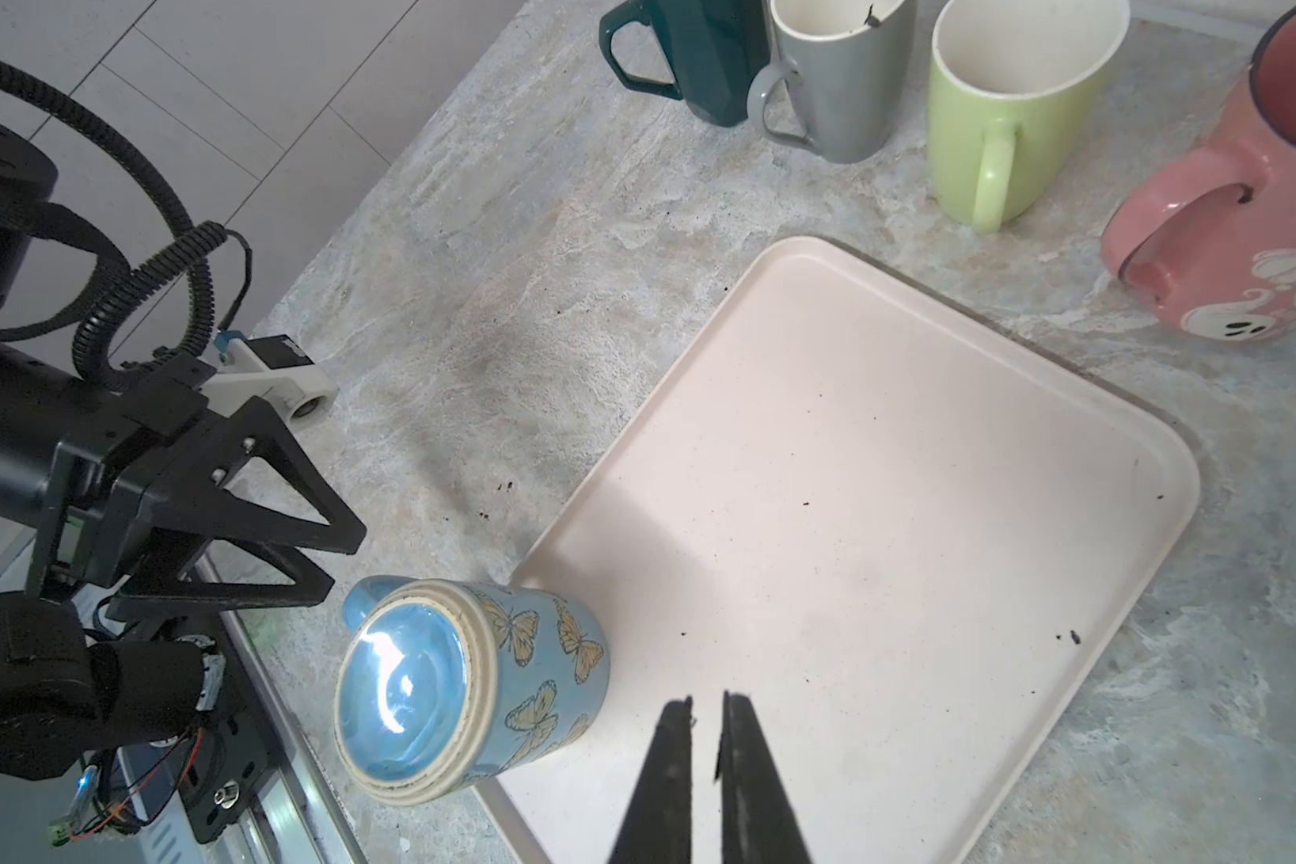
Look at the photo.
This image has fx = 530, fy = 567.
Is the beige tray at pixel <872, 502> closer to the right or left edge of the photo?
right

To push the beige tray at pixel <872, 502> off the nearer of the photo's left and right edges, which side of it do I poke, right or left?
left

